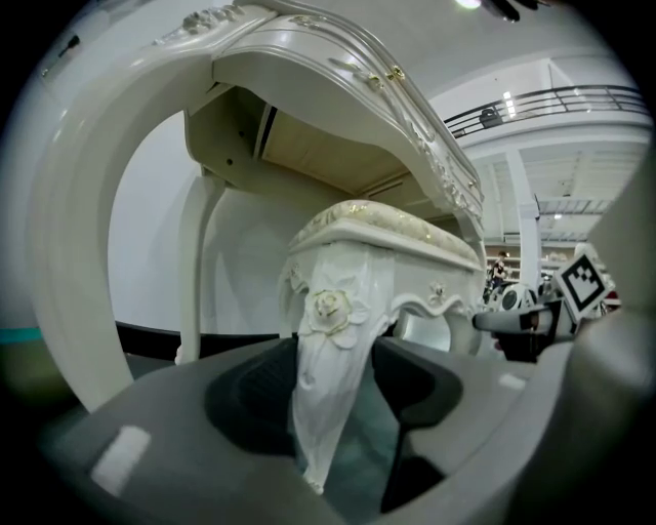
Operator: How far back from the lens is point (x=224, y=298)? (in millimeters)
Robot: I'd say 411 mm.
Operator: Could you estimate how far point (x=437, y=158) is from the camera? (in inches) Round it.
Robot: 9 in, roughly.
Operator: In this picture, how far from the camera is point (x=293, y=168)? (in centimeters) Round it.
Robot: Estimated at 38 cm.
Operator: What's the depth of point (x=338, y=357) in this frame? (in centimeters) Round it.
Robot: That's 7 cm.
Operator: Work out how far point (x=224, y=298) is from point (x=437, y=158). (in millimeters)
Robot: Looks like 640 mm.
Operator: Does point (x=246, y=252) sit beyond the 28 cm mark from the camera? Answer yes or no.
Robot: yes
